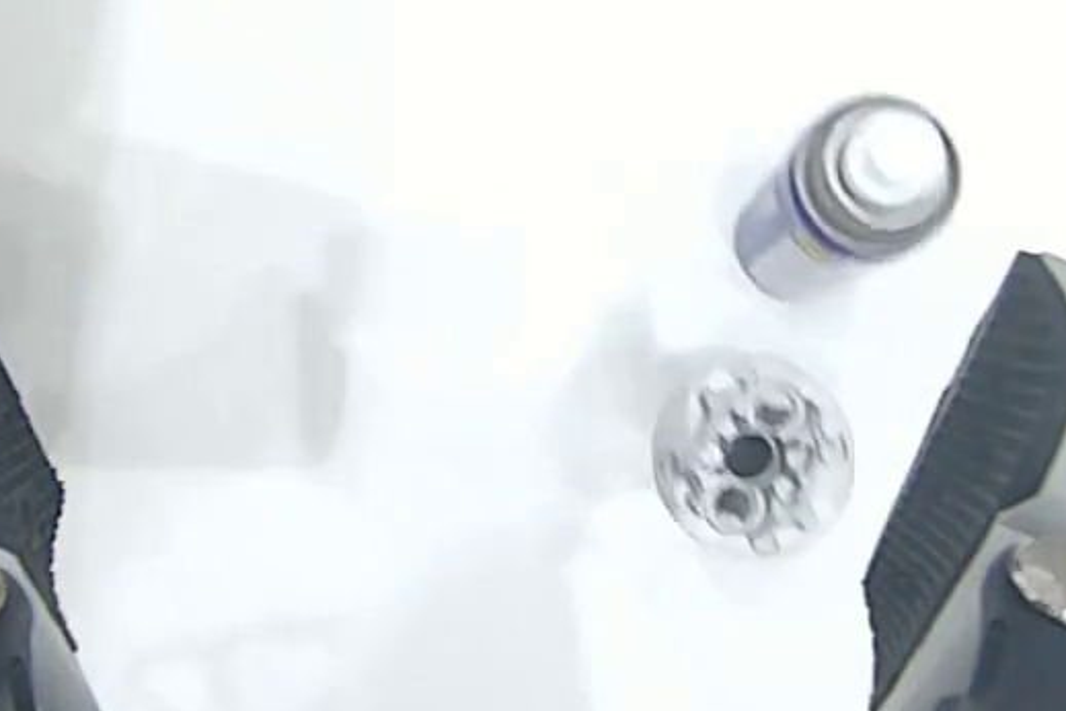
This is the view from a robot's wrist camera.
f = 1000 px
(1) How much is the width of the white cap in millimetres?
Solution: about 28 mm
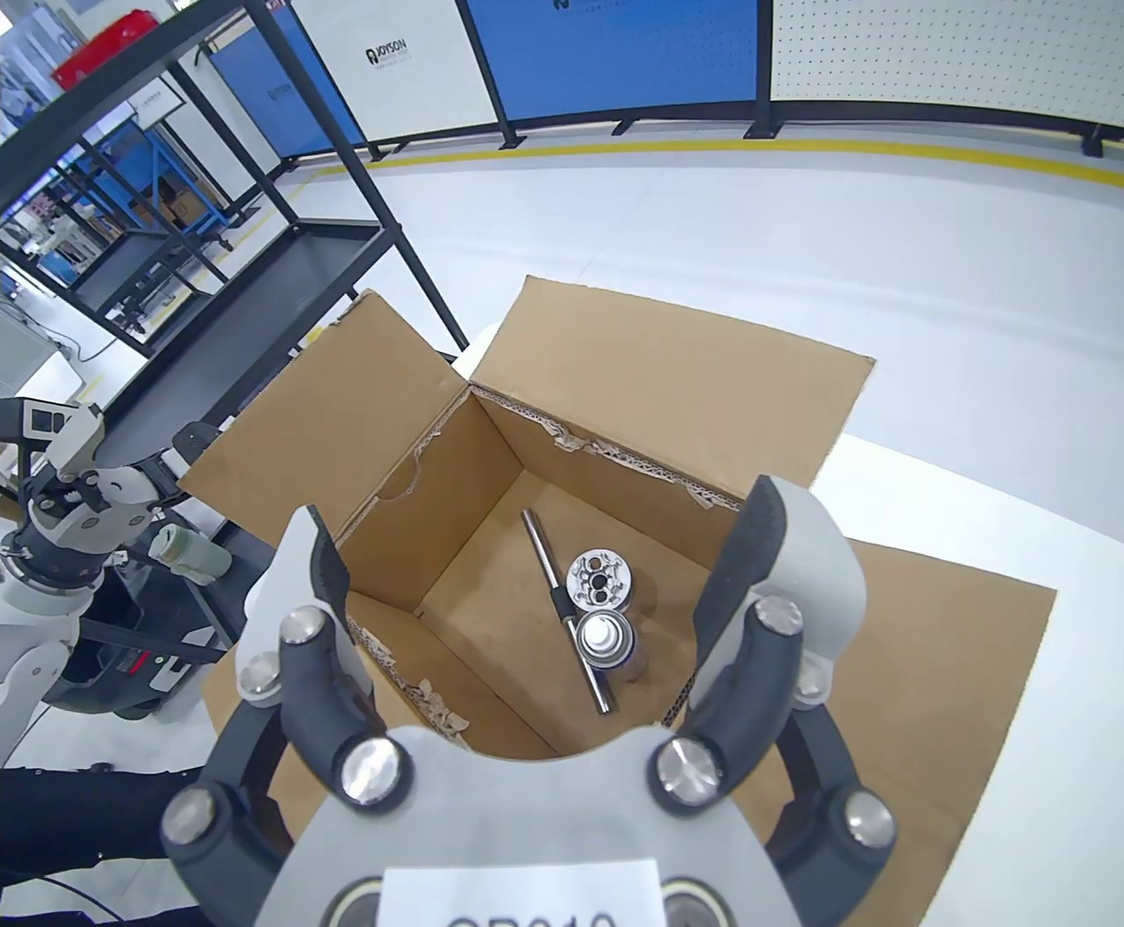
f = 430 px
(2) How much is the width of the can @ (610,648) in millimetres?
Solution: about 44 mm
